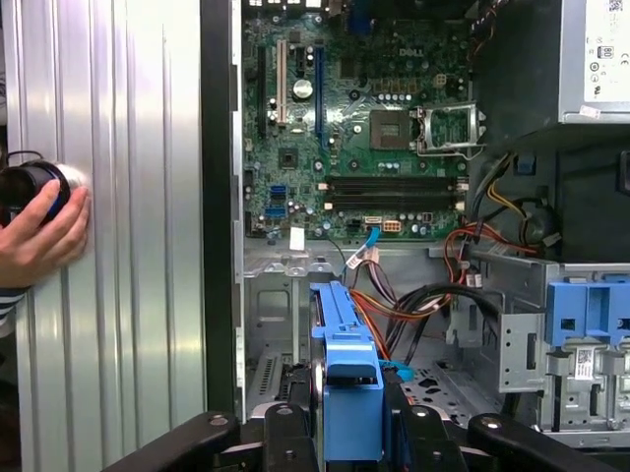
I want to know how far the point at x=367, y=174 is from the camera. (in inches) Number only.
16.6
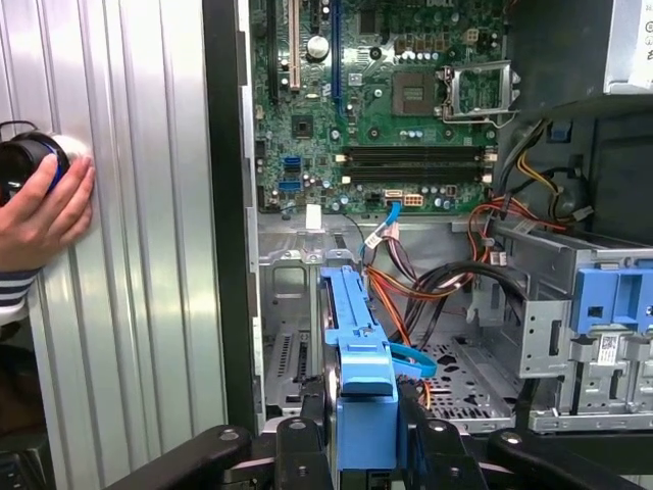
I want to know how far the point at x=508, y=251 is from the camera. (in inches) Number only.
15.3
